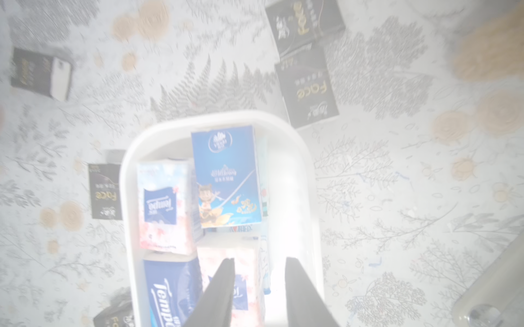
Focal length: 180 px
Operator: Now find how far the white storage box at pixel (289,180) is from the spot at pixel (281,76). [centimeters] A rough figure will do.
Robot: 10 centimeters
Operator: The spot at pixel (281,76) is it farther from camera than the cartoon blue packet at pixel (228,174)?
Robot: yes
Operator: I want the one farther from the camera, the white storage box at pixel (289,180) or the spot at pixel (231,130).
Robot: the white storage box at pixel (289,180)
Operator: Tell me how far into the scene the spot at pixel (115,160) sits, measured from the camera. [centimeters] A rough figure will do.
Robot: 23 centimeters
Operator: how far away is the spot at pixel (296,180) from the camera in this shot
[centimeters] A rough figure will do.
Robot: 20 centimeters
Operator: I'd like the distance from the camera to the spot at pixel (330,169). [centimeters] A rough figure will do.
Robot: 19 centimeters
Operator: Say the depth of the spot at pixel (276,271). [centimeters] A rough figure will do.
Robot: 21 centimeters
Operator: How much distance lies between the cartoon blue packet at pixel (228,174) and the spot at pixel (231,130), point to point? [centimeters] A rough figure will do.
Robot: 3 centimeters
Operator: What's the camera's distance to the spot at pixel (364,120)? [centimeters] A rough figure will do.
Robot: 18 centimeters
